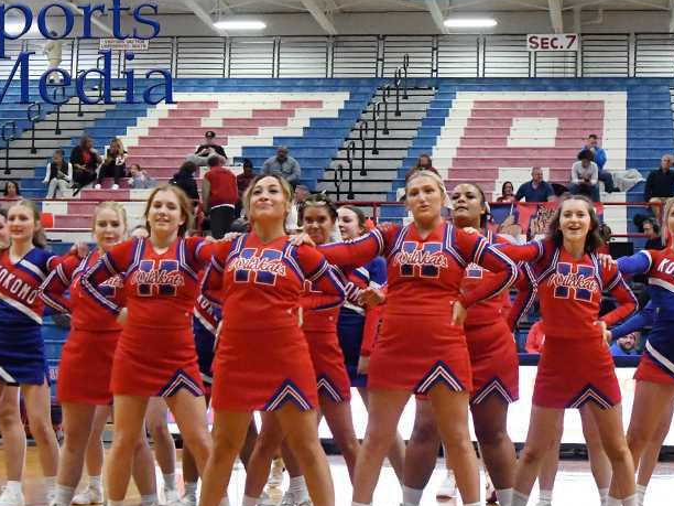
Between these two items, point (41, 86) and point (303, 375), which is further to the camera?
point (41, 86)

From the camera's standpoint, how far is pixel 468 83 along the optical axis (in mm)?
26764

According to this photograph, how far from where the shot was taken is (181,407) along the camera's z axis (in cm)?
652

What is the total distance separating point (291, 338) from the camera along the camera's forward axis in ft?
19.7

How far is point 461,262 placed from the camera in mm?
6299

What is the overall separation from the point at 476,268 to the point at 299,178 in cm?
1254

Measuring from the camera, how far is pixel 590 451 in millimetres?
7287

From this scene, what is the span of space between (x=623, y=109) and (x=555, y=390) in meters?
18.8

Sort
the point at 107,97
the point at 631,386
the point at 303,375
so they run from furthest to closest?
the point at 107,97 → the point at 631,386 → the point at 303,375

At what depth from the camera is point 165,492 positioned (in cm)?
766

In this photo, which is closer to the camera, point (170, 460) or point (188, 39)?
point (170, 460)

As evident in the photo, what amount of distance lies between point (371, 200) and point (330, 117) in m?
5.05

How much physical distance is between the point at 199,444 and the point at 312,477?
0.90 m

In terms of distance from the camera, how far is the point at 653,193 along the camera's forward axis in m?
17.5

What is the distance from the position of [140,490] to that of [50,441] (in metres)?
0.74

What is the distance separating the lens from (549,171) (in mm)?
21610

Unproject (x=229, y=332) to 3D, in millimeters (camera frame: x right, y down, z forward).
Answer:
(-516, 383, 6074)

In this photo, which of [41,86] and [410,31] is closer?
[41,86]

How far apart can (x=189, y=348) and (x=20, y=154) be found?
1959cm

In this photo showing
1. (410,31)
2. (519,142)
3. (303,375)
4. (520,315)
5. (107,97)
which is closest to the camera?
(303,375)

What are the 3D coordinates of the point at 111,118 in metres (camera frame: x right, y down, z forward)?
(-4.72, -2.83, 26.60)

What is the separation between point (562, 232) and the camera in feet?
22.2

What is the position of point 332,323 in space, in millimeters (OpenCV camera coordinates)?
(-27, 403, 7156)
